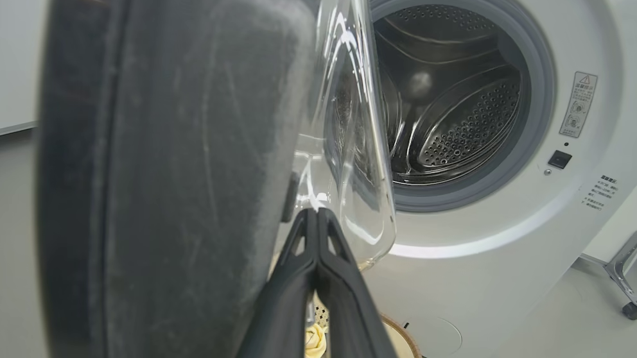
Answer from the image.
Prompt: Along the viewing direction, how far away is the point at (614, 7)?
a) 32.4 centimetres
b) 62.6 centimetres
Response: a

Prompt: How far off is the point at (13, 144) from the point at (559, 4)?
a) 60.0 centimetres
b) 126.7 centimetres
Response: b

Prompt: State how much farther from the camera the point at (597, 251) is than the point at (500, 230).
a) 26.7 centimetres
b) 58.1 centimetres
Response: b

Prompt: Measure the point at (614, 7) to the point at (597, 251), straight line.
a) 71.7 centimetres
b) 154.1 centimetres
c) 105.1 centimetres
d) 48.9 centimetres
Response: c

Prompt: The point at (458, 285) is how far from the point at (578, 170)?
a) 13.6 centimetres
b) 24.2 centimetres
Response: b

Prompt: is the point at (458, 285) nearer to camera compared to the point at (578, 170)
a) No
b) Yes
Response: a

